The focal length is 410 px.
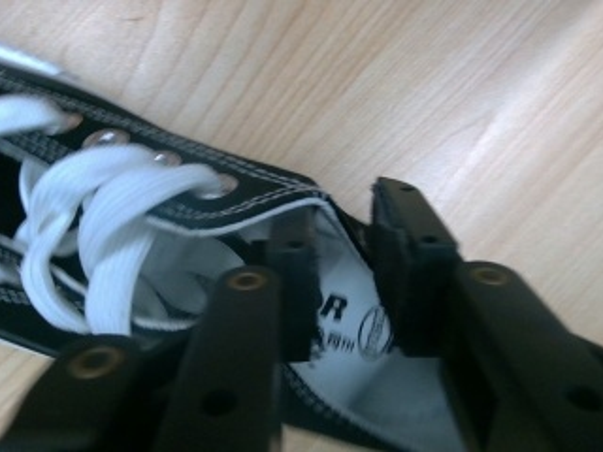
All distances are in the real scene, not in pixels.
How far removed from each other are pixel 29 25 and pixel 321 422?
6.63 inches

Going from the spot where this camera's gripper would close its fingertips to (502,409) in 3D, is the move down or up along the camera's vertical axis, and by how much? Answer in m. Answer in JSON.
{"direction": "down", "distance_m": 0.031}

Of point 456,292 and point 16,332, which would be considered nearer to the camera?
point 456,292

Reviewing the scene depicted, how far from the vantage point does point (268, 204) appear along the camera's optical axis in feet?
0.33

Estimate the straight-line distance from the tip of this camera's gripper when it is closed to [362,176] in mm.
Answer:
59

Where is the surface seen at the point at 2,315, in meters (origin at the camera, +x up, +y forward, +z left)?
(-0.027, 0.126, 0.090)

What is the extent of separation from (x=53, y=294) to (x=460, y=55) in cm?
16.1

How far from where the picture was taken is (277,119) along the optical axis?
159 mm

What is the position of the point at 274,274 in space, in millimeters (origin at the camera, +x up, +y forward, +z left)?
(-9, 81, 5)

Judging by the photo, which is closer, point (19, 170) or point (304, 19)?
point (19, 170)

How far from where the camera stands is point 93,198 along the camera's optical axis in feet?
0.32

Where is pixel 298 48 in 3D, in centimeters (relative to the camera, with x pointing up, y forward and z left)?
(6.8, 15.6, 0.1)

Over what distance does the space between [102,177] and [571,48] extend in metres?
0.18

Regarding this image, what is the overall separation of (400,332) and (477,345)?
0.02 meters

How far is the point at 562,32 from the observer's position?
160 millimetres

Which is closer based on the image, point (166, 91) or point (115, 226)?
point (115, 226)

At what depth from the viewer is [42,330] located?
0.365 ft

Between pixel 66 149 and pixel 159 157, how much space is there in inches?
0.86

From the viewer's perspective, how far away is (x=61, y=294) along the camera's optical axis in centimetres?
10.3

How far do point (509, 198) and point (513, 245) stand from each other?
0.066 feet

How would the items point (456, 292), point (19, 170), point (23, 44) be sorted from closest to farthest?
point (456, 292) → point (19, 170) → point (23, 44)

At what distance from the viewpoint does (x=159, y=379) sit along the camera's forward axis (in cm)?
6.5

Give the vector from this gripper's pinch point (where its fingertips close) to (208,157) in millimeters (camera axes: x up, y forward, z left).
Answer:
(14, 7, 34)

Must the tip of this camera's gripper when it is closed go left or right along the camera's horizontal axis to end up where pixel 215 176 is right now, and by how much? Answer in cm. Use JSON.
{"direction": "left", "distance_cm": 3.0}

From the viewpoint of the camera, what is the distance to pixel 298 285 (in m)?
0.08

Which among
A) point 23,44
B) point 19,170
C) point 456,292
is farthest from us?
point 23,44

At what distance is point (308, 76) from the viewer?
0.517 ft
